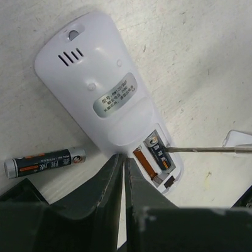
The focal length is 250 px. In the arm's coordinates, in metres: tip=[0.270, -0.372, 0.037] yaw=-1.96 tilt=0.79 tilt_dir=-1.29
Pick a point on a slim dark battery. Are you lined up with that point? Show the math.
Slim dark battery: at (160, 159)
Going straight down, the gripper lands at: (106, 149)
Gap right in the picture: about 0.031 m
Gap up in the picture: about -0.009 m
Picture right, in the arm's axes = (cos(yaw), sin(yaw)) = (cos(-1.96), sin(-1.96)) = (-0.379, -0.925)
Picture up, in the arm's axes = (-sin(yaw), cos(yaw)) = (0.925, -0.379)
Move = gap right * picture right + gap up * picture up = 0.031 * (-0.379, -0.925) + (-0.009) * (0.925, -0.379) = (-0.020, -0.025) m
Target = tip + move = (0.270, -0.372) + (-0.020, -0.025) = (0.250, -0.397) m
Distance to move = sqrt((-0.020)^2 + (-0.025)^2) = 0.032 m
Lined up (within 0.02 m)? 0.032 >= 0.02, so no
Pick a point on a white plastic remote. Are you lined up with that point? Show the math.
White plastic remote: at (97, 87)
Going straight down, the gripper lands at: (106, 149)
Gap right in the picture: about -0.017 m
Gap up in the picture: about 0.049 m
Picture right, in the arm's axes = (cos(yaw), sin(yaw)) = (cos(-1.96), sin(-1.96)) = (-0.379, -0.925)
Picture up, in the arm's axes = (-sin(yaw), cos(yaw)) = (0.925, -0.379)
Move = gap right * picture right + gap up * picture up = -0.017 * (-0.379, -0.925) + 0.049 * (0.925, -0.379) = (0.052, -0.003) m
Target = tip + move = (0.270, -0.372) + (0.052, -0.003) = (0.322, -0.375) m
Distance to move = sqrt(0.052^2 + (-0.003)^2) = 0.052 m
Lined up (within 0.02 m)? 0.052 >= 0.02, so no
